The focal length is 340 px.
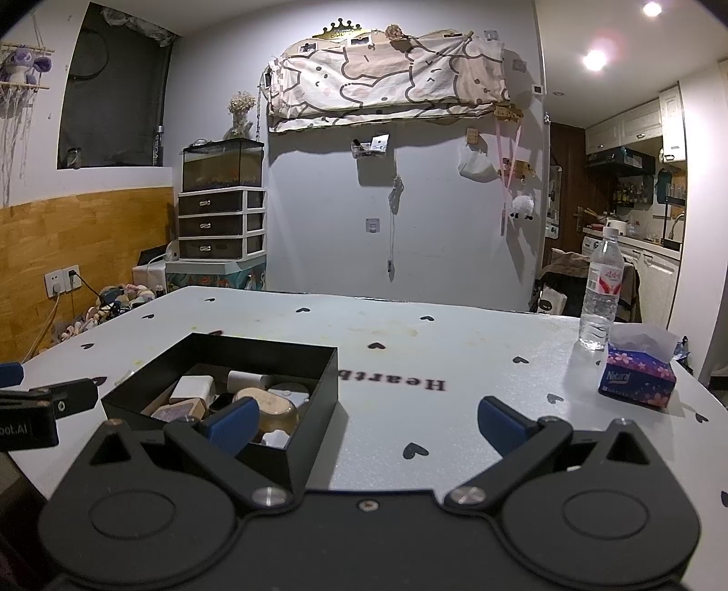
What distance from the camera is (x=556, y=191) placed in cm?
280.6

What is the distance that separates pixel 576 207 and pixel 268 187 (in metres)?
2.878

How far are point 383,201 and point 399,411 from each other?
1.019m

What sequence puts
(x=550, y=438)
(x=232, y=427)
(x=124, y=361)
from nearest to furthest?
(x=550, y=438)
(x=232, y=427)
(x=124, y=361)

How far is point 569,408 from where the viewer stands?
0.356 m

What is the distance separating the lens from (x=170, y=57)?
115.1cm

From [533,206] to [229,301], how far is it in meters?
1.038

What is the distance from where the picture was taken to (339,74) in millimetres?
1071

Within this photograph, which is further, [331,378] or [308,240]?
[308,240]

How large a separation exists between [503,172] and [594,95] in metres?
1.642

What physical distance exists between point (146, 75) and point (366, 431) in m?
1.842

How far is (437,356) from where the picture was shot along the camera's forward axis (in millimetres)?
500

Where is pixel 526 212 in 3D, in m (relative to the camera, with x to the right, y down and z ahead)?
(0.553, -0.370, 1.089)

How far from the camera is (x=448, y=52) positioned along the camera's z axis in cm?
96.7

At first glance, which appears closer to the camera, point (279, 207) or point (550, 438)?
point (550, 438)

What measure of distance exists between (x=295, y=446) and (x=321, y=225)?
1.183m

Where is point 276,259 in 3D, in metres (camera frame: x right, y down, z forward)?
(-0.405, -0.235, 1.388)

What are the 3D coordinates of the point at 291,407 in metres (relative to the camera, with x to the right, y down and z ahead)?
(-0.075, 0.086, 0.302)

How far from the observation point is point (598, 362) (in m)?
0.469

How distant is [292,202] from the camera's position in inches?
51.27

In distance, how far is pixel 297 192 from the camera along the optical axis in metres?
1.286

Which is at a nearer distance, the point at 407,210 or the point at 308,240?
the point at 407,210

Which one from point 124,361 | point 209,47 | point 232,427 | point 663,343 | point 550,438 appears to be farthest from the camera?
point 209,47
